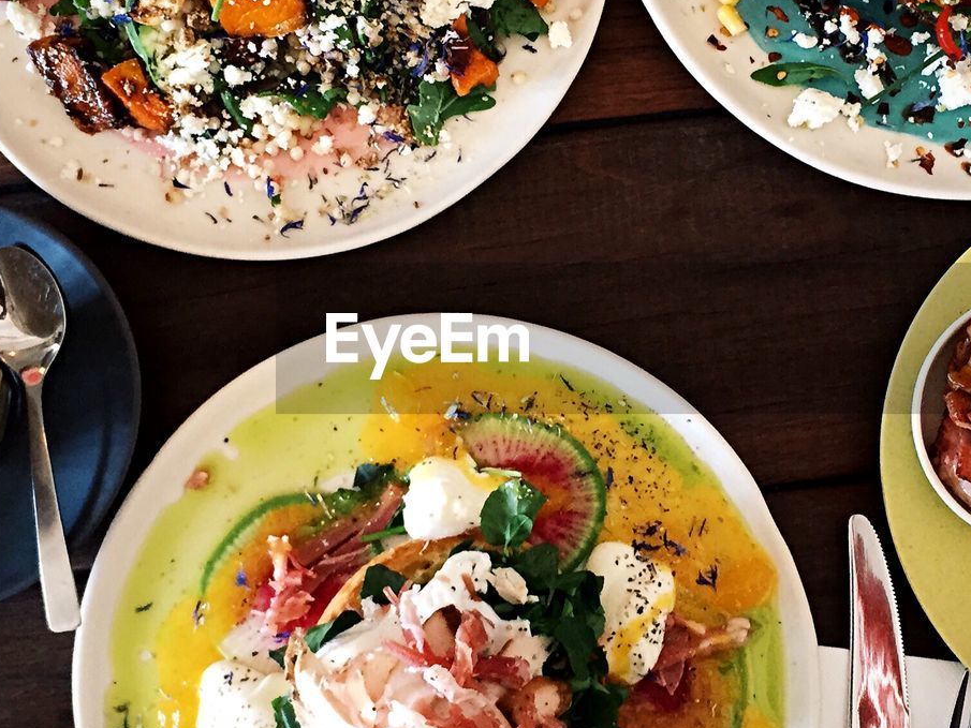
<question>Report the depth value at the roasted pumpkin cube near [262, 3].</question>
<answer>Depth: 22.0 inches.</answer>
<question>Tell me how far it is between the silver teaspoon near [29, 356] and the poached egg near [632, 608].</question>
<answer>It's about 9.2 inches.</answer>
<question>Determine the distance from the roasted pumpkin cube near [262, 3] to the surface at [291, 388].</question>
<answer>Roughly 5.4 inches in a straight line.</answer>
